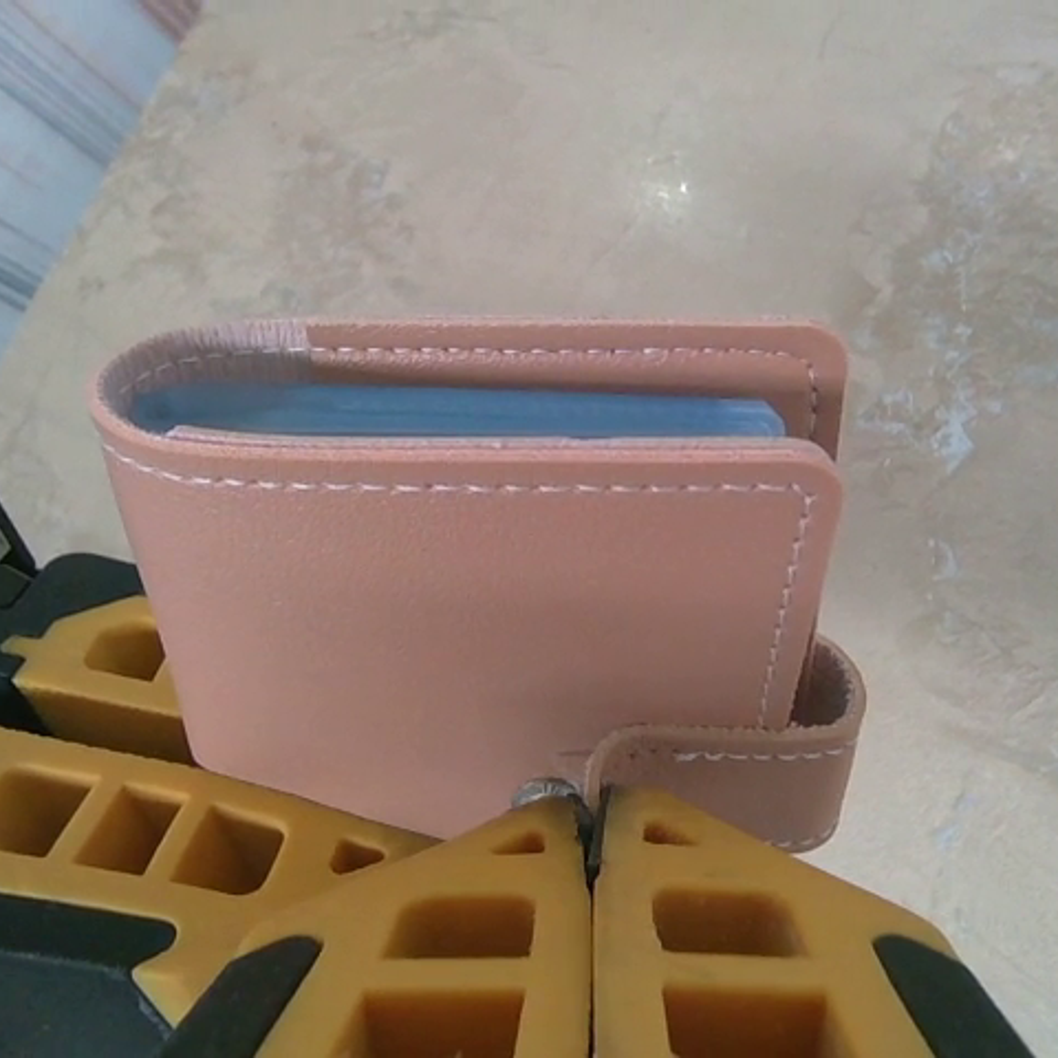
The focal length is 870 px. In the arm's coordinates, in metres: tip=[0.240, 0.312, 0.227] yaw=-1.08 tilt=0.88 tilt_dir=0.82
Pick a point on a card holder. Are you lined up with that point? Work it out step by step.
Card holder: at (413, 627)
Spot straight below the gripper: (841, 840)
Offset right in the picture ≈ -0.012 m
Offset up in the picture ≈ 0.020 m
Picture right, in the arm's axes = (cos(yaw), sin(yaw)) = (cos(-1.08), sin(-1.08)) = (0.471, -0.882)
Picture up, in the arm's axes = (-sin(yaw), cos(yaw)) = (0.882, 0.471)
Move = offset right · picture right + offset up · picture up = -0.012 · (0.471, -0.882) + 0.020 · (0.882, 0.471) = (0.012, 0.020) m
New position = tip + move = (0.240, 0.312) + (0.012, 0.020) = (0.252, 0.332) m
Distance to move = √(0.012² + 0.020²) = 0.023 m
Lined up (within 0.02 m)? 0.023 ≥ 0.02, so no
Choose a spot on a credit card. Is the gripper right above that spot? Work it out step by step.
Credit card: at (305, 408)
Spot straight below the gripper: (841, 840)
Offset right in the picture ≈ -0.023 m
Offset up in the picture ≈ 0.043 m
Picture right, in the arm's axes = (cos(yaw), sin(yaw)) = (cos(-1.08), sin(-1.08)) = (0.471, -0.882)
Picture up, in the arm's axes = (-sin(yaw), cos(yaw)) = (0.882, 0.471)
Move = offset right · picture right + offset up · picture up = -0.023 · (0.471, -0.882) + 0.043 · (0.882, 0.471) = (0.027, 0.041) m
New position = tip + move = (0.240, 0.312) + (0.027, 0.041) = (0.267, 0.353) m
Distance to move = √(0.027² + 0.041²) = 0.049 m
Lined up (within 0.02 m)? 0.049 ≥ 0.02, so no
